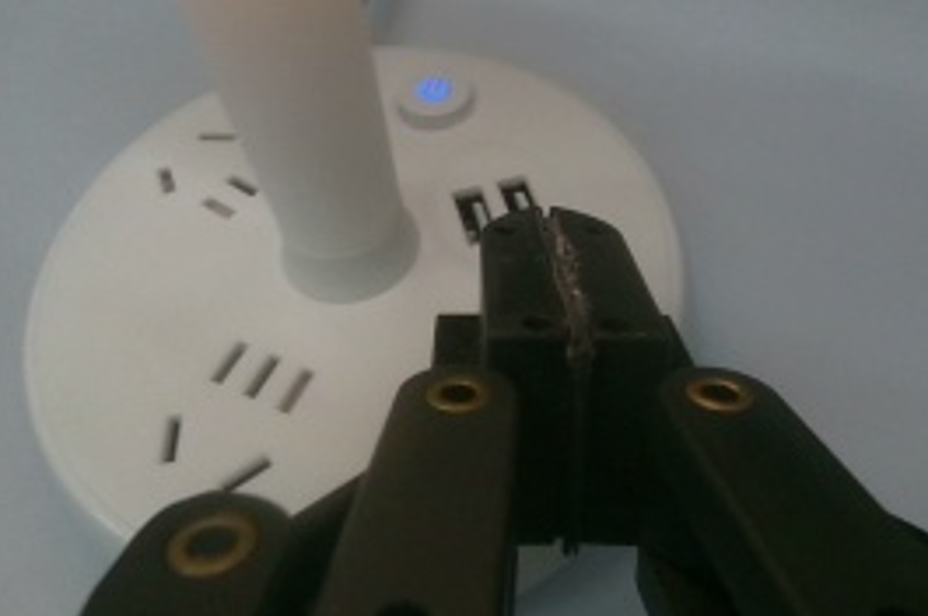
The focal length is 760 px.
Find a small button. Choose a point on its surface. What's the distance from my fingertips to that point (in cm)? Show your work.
Where the fingertips would meet: at (528, 278), depth ~ 11.2 cm
Small button: at (435, 99), depth ~ 15.2 cm
Ahead = object depth - fingertip depth = 15.2 - 11.2 = 4.0 cm
Right of the fingertips ~ -1.5 cm
Down from the fingertips ~ -3.3 cm
Total distance = sqrt(ahead**2 + right**2 + down**2) = sqrt(4.0**2 + (-1.5)**2 + (-3.3)**2) = 5.4 cm
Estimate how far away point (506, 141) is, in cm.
14.7
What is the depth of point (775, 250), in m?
0.16
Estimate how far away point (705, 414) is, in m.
0.07
